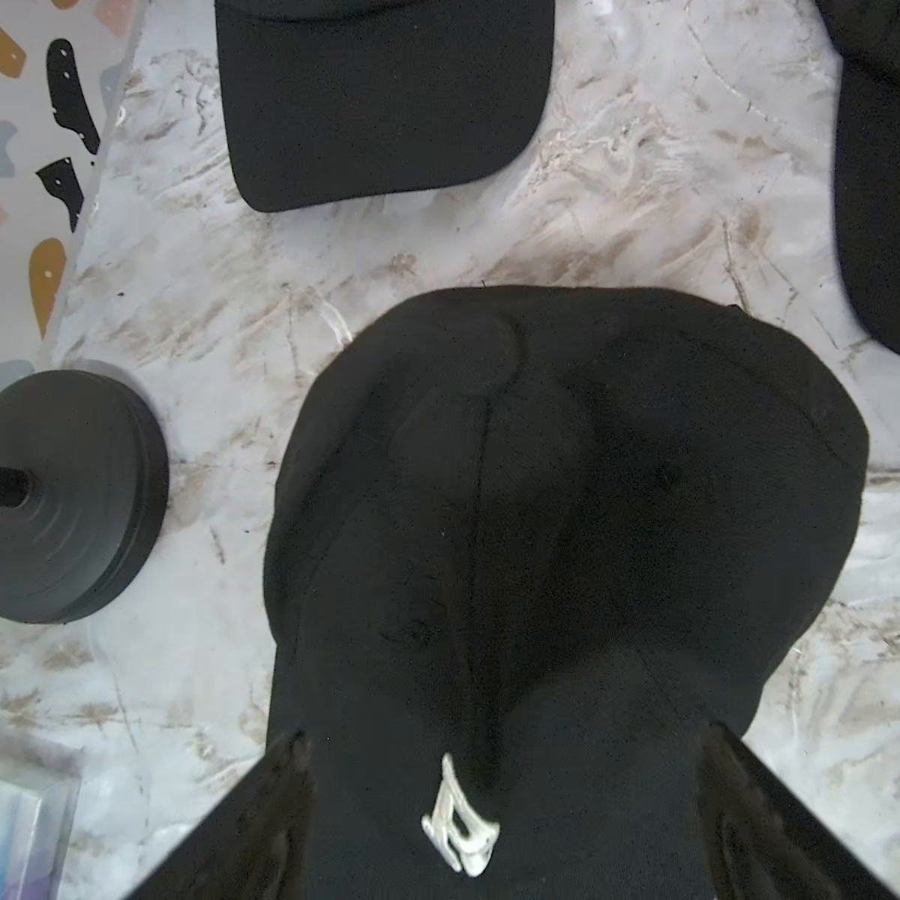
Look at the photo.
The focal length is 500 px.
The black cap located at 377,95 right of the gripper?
No
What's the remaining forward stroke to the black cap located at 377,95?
Approx. 0.207 m
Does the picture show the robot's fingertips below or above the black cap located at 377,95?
Below
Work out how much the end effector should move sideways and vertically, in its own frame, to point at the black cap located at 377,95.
0.055 m to the left, then 0.126 m up
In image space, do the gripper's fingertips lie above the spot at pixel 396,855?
Yes
